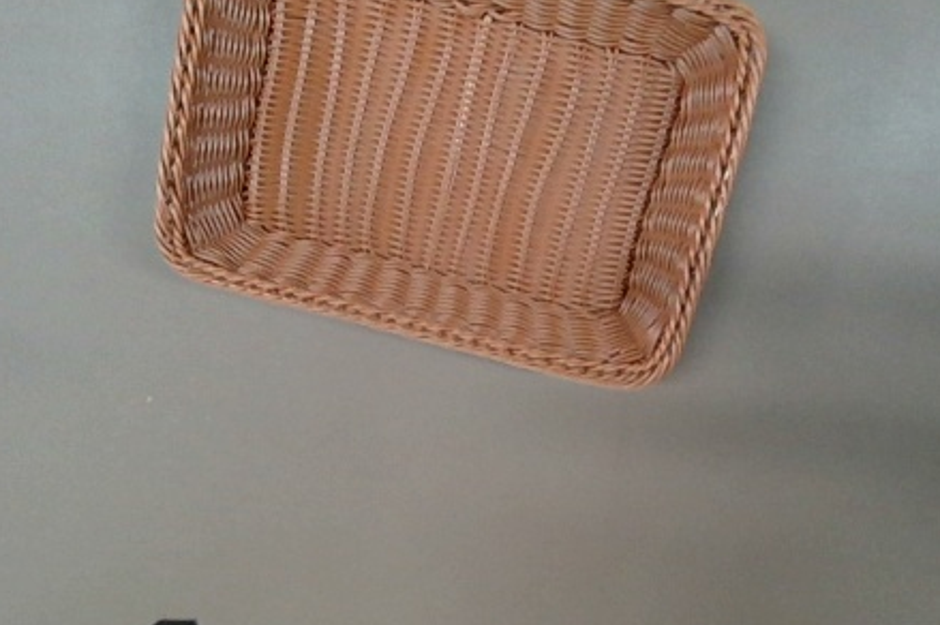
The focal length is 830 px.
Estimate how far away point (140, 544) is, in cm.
63.6
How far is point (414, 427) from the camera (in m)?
0.61
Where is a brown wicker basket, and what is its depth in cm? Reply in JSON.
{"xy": [459, 135], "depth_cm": 56.0}
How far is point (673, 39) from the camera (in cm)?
51.6
